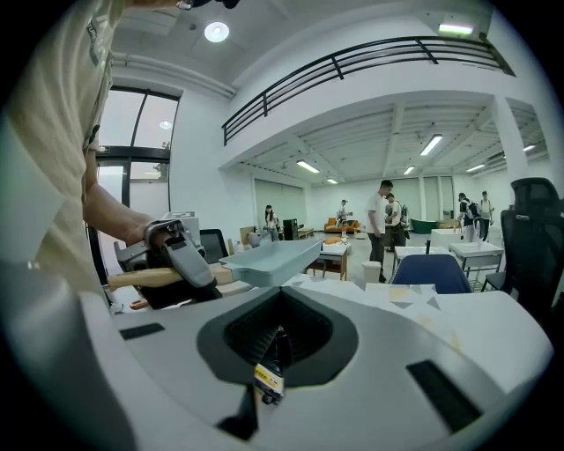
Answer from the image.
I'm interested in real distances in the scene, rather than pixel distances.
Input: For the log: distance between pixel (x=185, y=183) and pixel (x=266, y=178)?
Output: Straight line: 258.3cm.
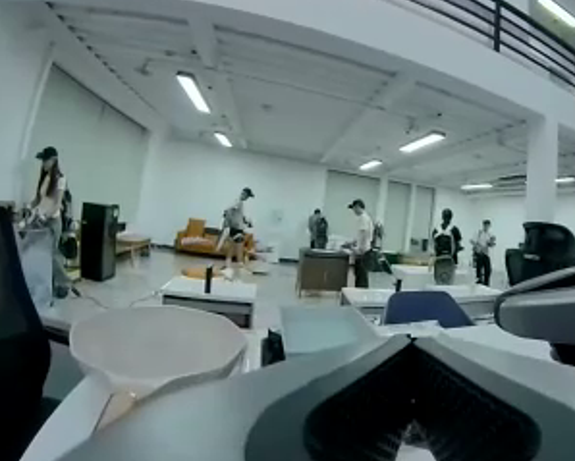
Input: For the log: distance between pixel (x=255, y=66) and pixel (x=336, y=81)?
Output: Straight line: 93.4cm.
